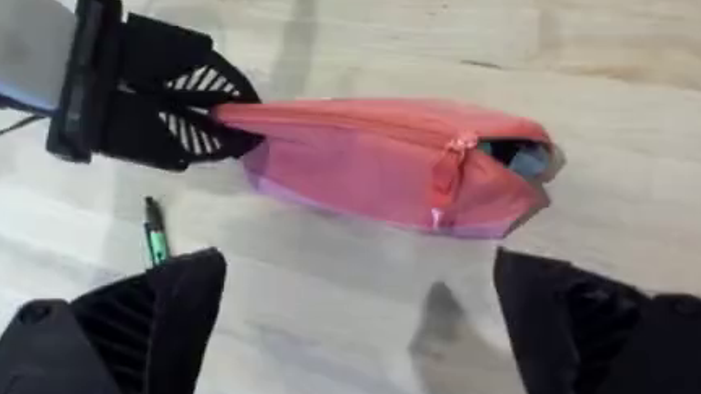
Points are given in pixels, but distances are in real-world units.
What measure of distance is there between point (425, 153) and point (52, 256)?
38.1cm

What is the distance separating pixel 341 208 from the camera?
16.26 inches

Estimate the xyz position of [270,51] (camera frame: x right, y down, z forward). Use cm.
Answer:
(-6.7, -12.2, 50.1)

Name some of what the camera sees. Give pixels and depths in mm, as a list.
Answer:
- bag (380, 162): 369 mm

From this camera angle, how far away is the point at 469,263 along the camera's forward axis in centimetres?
41.0

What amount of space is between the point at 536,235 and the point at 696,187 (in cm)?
10.1

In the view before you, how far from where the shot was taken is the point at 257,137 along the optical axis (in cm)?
40.2

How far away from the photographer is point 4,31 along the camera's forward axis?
28.6cm

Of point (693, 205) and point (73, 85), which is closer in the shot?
point (73, 85)

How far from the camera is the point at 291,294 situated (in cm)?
45.4

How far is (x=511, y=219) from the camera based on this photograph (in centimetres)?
38.0

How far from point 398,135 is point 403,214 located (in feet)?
0.192

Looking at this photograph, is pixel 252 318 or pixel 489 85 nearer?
pixel 489 85

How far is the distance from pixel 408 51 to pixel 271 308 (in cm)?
22.4

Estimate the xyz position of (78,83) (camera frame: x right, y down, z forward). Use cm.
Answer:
(-15.4, -6.4, 34.0)

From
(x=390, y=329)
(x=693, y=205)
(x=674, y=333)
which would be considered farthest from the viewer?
(x=390, y=329)

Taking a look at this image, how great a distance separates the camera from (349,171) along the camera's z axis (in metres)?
0.385

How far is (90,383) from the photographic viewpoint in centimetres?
11.7
